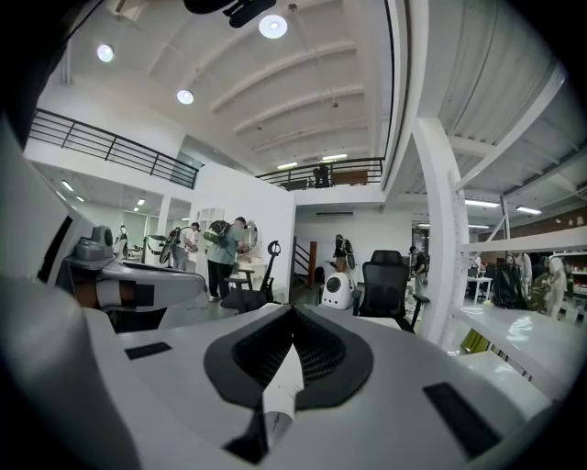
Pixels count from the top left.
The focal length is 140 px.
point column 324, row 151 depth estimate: 5.93 meters
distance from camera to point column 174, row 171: 3.37 meters
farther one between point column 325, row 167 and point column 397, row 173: point column 325, row 167
